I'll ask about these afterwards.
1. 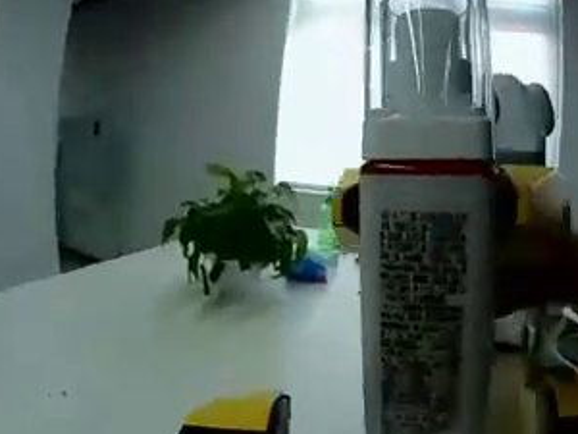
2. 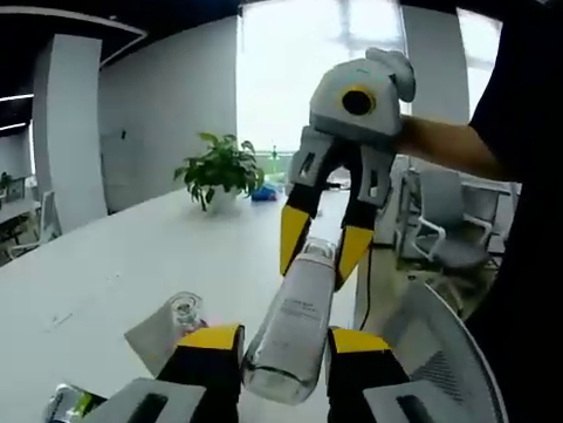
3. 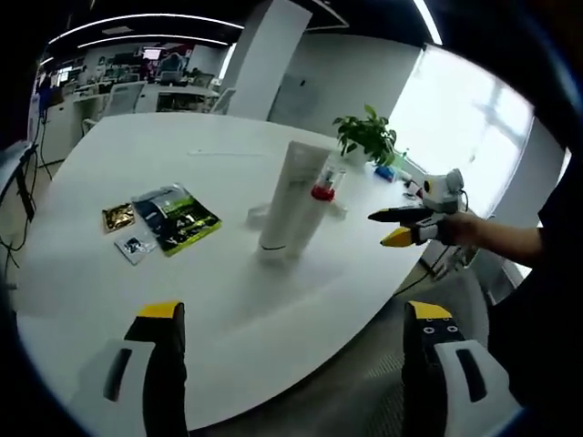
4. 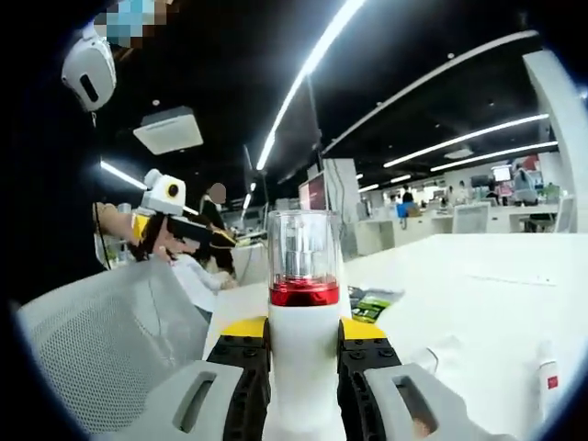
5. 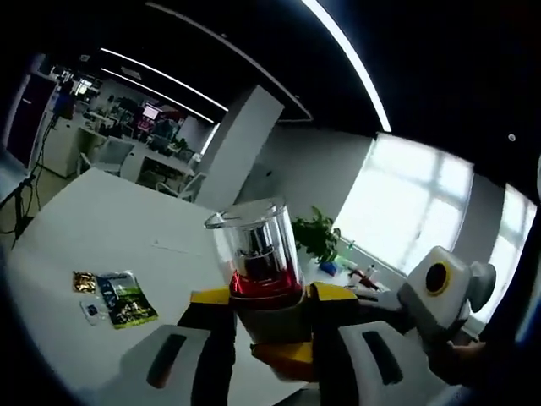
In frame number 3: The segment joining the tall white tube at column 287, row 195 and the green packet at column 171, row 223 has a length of 0.20 meters.
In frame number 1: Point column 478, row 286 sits 0.08 meters from the camera.
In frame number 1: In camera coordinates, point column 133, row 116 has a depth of 3.12 meters.
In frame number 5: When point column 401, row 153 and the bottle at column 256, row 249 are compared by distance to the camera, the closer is the bottle at column 256, row 249.
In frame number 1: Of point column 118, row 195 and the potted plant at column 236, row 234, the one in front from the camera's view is the potted plant at column 236, row 234.
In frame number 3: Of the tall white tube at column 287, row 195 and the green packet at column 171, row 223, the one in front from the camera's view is the tall white tube.
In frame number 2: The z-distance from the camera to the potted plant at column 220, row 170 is 0.98 meters.
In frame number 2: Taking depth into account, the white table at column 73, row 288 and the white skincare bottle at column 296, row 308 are 0.68 meters apart.
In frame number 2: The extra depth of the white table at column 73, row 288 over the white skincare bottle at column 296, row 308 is 0.35 meters.
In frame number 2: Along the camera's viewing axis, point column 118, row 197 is 3.20 meters out.
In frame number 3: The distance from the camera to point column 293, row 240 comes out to 0.30 meters.
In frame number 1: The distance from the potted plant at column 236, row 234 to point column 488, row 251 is 0.98 meters.
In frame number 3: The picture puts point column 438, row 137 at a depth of 1.69 meters.
